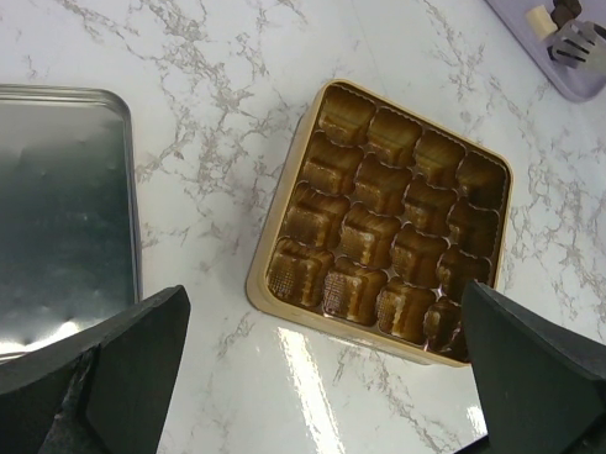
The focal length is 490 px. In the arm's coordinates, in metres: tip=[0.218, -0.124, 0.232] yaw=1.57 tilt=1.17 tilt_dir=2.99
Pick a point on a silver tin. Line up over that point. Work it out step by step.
Silver tin: at (25, 221)
Spot straight below the gripper: (221, 337)
Error right in the image ≈ -0.136 m
Error up in the image ≈ 0.074 m
Image right, in the arm's axes = (cos(yaw), sin(yaw)) = (cos(1.57), sin(1.57)) = (0.001, 1.000)
Image up, in the arm's axes = (-sin(yaw), cos(yaw)) = (-1.000, 0.001)
Move = error right * image right + error up * image up = -0.136 * (0.001, 1.000) + 0.074 * (-1.000, 0.001) = (-0.074, -0.136) m
Target = tip + move = (0.218, -0.124) + (-0.074, -0.136) = (0.144, -0.260) m
Length of the move = sqrt((-0.074)^2 + (-0.136)^2) = 0.155 m
Lined up before the move (within 0.02 m)? 0.155 >= 0.02, so no
